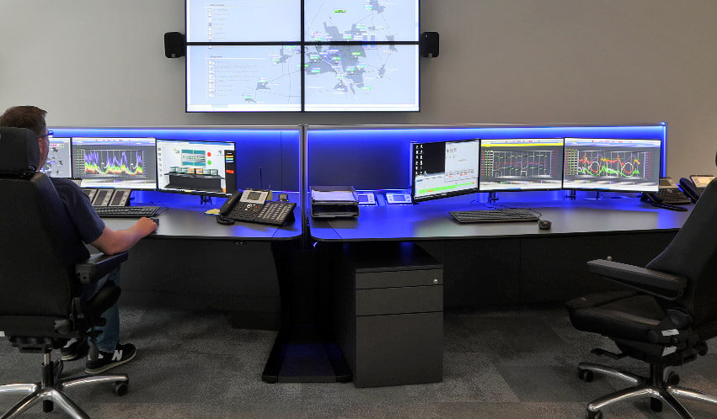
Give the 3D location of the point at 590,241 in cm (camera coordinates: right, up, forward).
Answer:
(138, -19, 410)

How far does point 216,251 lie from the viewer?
3.72 m

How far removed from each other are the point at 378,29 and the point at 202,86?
1440 millimetres

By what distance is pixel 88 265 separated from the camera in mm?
2258

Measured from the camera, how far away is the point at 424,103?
5290mm

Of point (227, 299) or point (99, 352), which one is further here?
point (227, 299)

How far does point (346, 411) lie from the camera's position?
2665 mm

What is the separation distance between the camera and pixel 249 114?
5.13 metres

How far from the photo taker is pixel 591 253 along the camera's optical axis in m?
4.09

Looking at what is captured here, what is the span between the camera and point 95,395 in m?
2.71

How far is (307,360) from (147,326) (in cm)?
102

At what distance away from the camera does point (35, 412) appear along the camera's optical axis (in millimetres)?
2549

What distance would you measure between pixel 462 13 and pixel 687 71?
1.89 m

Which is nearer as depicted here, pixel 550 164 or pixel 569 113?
pixel 550 164

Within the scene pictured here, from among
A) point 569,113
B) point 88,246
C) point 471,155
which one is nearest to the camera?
point 88,246

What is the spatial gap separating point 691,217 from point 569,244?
1.72m

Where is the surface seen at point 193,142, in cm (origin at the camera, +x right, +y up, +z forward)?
(-87, 35, 338)

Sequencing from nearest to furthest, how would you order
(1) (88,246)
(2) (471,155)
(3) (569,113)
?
(1) (88,246) < (2) (471,155) < (3) (569,113)

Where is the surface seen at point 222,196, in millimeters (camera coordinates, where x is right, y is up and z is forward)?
(-722, 70, 3416)

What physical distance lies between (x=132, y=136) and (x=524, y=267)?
2391mm

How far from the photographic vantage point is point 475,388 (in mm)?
2920

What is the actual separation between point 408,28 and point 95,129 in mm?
2567

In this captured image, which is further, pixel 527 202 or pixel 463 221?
pixel 527 202
